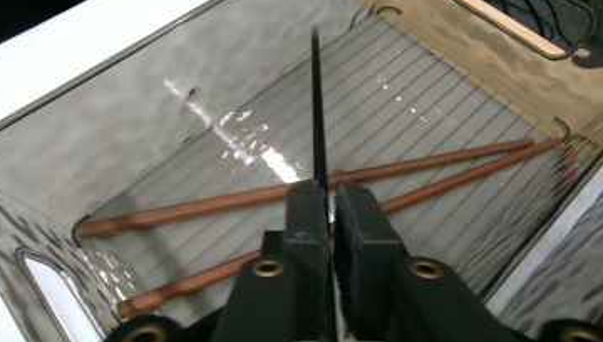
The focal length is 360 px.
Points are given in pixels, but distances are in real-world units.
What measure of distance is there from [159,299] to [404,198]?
129 millimetres

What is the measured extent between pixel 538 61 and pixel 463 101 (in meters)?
0.04

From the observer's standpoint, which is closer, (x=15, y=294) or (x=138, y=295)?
(x=15, y=294)

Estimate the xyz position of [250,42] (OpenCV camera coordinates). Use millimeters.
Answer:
(-28, -69, 197)

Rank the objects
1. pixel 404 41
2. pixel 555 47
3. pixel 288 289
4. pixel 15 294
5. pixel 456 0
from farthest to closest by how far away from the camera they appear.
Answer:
pixel 404 41, pixel 456 0, pixel 555 47, pixel 15 294, pixel 288 289

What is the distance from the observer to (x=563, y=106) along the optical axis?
0.21 meters

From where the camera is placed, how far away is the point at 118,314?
0.16 metres

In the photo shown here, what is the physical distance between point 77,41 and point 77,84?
14.1 centimetres

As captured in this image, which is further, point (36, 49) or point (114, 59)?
point (36, 49)

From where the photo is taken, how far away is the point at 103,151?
0.17m

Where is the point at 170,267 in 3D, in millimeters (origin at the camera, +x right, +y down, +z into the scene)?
(-66, 48, 178)

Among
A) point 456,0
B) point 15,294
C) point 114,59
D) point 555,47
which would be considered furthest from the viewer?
point 456,0

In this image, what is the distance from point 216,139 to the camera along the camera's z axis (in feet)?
0.70

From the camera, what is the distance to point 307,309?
74mm

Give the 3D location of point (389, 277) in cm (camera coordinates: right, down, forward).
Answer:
(1.8, 2.2, 7.4)

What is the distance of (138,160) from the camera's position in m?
0.19

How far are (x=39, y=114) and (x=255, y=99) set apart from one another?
0.12 m

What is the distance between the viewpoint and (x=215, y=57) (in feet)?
0.61

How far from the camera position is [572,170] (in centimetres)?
15.8

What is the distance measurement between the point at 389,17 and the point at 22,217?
247 mm

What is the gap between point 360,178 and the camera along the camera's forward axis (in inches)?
7.80

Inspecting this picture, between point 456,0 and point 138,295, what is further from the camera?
point 456,0

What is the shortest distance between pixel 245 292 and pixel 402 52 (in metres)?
0.22
